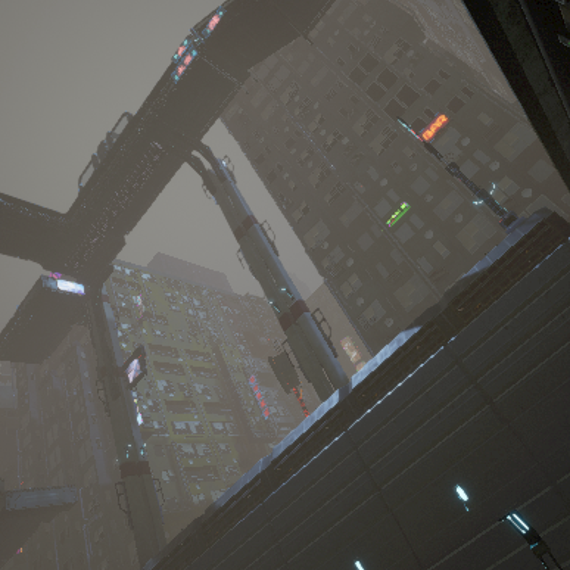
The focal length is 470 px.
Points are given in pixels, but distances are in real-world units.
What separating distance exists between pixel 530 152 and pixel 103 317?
1550 inches

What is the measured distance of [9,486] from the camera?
68433mm

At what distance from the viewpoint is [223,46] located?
36.1m

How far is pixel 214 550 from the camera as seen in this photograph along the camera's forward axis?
81.3 ft

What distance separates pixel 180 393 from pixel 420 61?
158 ft

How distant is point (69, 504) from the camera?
45.5 meters

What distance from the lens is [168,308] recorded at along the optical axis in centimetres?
7429

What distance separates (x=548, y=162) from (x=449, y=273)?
9383 millimetres

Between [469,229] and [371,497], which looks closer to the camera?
[371,497]

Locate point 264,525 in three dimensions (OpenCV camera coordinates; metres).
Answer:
(-0.90, 11.46, 23.28)

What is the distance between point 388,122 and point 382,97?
2.10 metres

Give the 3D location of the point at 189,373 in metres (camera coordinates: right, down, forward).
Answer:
(-12.87, 11.96, 66.31)

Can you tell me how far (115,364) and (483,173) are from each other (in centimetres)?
3417

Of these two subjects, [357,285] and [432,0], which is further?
[432,0]

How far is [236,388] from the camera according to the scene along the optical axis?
6810cm

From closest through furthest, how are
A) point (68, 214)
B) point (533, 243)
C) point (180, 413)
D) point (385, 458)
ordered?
point (533, 243)
point (385, 458)
point (68, 214)
point (180, 413)

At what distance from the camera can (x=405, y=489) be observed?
61.5 ft

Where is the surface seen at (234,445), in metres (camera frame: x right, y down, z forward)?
(-6.29, 20.76, 63.01)

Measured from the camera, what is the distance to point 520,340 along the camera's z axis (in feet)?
56.0

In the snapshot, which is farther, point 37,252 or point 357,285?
point 37,252

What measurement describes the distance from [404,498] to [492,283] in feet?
30.4

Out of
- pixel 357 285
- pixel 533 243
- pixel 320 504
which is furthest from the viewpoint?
pixel 357 285

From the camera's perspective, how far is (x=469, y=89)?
3374cm
